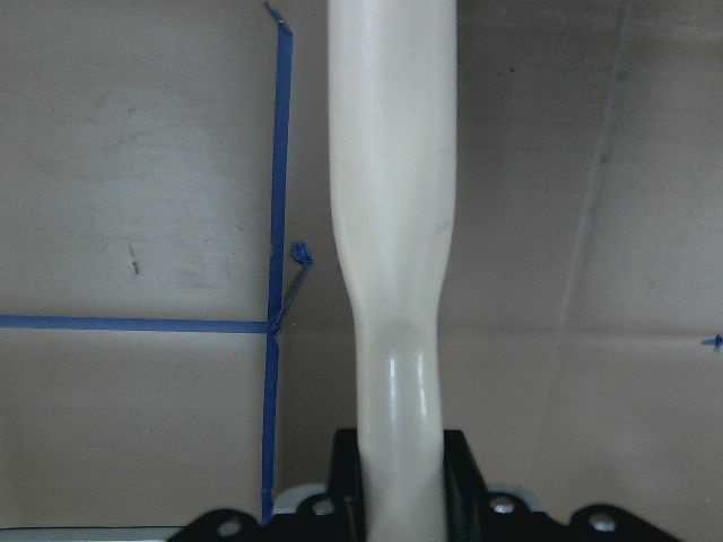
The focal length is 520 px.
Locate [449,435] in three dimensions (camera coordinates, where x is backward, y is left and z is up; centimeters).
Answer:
(-15.1, -2.4, -4.7)

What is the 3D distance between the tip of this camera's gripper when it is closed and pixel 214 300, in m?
0.28

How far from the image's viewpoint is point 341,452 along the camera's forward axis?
0.14 metres

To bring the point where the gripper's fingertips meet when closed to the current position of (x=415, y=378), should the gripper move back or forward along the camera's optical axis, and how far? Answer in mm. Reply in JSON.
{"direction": "back", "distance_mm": 23}

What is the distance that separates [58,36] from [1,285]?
0.18 m

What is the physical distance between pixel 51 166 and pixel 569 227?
385 mm

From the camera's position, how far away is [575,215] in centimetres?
41.4

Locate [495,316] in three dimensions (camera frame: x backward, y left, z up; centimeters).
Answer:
(-43.1, -10.8, -3.6)

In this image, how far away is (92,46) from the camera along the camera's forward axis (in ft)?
1.12

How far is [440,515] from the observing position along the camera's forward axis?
134 mm

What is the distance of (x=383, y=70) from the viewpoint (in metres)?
0.14

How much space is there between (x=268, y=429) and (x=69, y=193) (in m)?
0.24

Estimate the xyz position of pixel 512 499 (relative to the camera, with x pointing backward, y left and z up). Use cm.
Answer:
(-11.4, -3.2, -4.9)

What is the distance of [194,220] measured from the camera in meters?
0.38

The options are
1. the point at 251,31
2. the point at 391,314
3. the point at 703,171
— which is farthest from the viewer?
the point at 703,171

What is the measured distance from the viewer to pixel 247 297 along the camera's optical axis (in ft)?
1.32

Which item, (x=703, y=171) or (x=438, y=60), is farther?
(x=703, y=171)

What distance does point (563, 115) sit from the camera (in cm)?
38.9

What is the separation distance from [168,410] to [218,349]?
6.8cm

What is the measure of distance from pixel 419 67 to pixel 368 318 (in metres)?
0.07

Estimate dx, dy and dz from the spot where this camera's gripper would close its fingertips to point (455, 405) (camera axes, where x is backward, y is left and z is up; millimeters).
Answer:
(-292, -66, -57)

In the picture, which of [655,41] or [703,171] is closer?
[655,41]

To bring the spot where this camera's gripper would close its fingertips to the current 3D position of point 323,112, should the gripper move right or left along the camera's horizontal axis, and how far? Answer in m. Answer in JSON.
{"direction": "left", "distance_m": 0.041}

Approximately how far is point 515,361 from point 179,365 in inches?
10.91

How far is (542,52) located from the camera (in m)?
0.37

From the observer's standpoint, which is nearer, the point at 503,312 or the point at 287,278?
the point at 287,278

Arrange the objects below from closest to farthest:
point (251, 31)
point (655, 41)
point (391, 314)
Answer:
1. point (391, 314)
2. point (251, 31)
3. point (655, 41)
